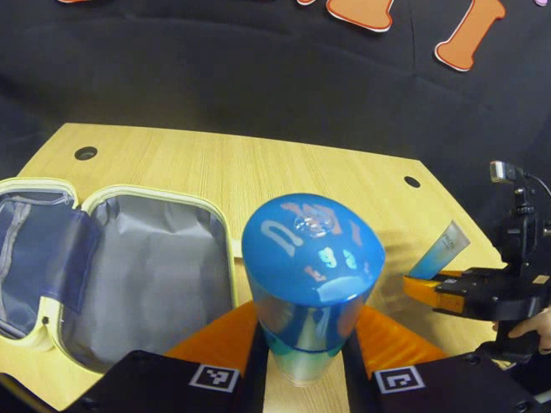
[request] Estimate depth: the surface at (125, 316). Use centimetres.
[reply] 30.2 cm
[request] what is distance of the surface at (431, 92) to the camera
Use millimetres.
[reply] 584 mm
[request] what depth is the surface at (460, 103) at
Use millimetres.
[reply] 611 mm
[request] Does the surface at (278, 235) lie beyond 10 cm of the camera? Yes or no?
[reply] No
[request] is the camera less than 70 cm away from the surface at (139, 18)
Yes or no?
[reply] Yes
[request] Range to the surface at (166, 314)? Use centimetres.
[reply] 32.7 cm
